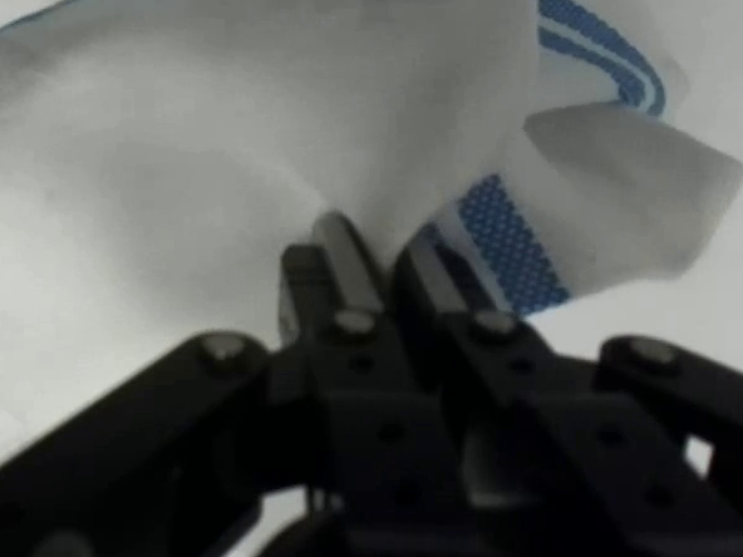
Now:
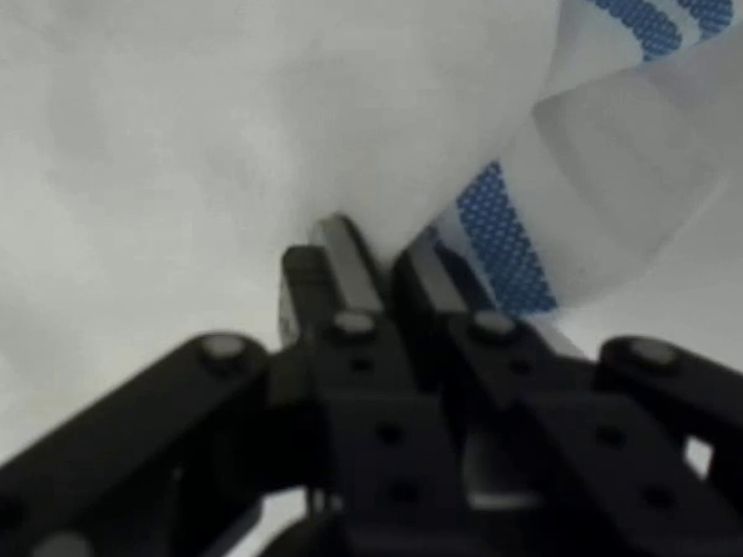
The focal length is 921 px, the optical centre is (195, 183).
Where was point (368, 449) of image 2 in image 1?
on the gripper
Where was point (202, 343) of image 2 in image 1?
on the gripper
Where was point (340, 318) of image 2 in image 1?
on the gripper
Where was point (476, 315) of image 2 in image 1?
on the gripper
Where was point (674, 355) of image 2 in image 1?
on the gripper
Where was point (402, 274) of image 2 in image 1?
on the gripper
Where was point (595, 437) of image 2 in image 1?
on the gripper
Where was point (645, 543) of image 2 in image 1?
on the gripper
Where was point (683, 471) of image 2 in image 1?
on the gripper
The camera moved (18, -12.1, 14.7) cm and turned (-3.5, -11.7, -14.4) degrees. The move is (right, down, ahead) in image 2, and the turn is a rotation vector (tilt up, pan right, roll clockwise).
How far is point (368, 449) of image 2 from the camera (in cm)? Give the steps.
In image 1: it moves with the camera, so can't triangulate
Depth ~ 9.5 cm
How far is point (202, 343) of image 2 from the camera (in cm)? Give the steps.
In image 1: it moves with the camera, so can't triangulate
Depth ~ 12.1 cm
